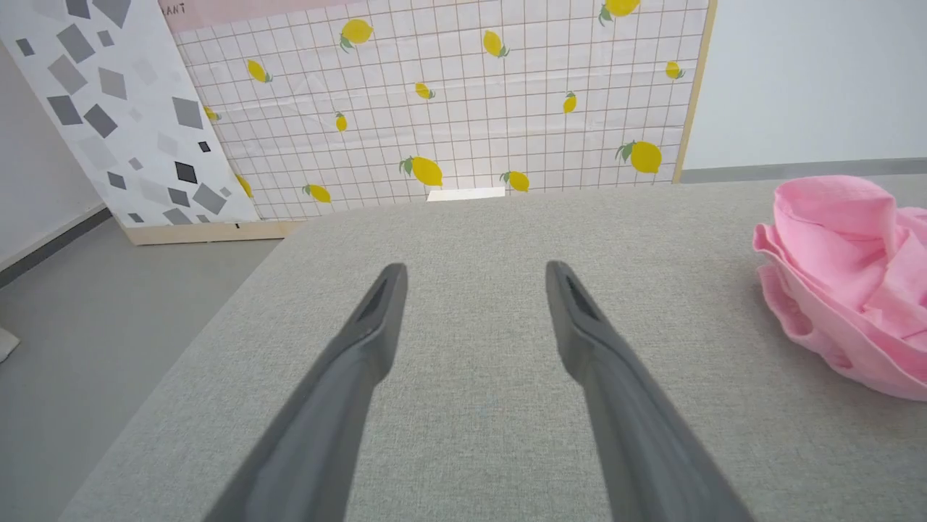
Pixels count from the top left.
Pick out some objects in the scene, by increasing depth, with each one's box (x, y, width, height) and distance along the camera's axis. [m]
white board with gray squares: [0, 0, 259, 227]; 0.896 m
lemon print partition board: [175, 0, 540, 220]; 0.912 m

